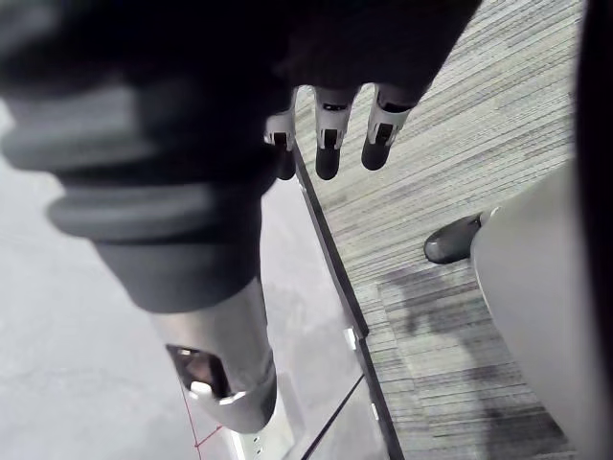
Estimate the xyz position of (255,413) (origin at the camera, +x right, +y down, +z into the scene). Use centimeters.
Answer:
(-1.2, 4.8, 8.0)

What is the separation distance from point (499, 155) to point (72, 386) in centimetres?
66.6

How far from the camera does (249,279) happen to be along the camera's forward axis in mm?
61

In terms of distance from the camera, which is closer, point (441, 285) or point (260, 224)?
point (260, 224)

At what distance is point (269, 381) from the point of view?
83 mm

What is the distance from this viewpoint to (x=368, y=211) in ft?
2.113

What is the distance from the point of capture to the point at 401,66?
70mm

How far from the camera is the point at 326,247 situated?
2.134 ft

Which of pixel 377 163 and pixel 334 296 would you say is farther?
pixel 334 296

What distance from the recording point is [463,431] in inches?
21.43

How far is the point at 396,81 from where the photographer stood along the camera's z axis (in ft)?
0.259

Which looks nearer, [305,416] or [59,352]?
[59,352]

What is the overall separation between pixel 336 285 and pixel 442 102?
0.429m

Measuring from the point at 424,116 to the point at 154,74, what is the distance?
657 mm

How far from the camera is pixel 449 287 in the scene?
560 mm

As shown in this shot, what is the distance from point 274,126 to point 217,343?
10.5 cm

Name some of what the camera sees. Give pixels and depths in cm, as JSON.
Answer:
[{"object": "floor", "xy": [460, 143], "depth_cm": 55.5}]

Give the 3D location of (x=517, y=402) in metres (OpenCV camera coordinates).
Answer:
(0.389, 0.288, 0.502)
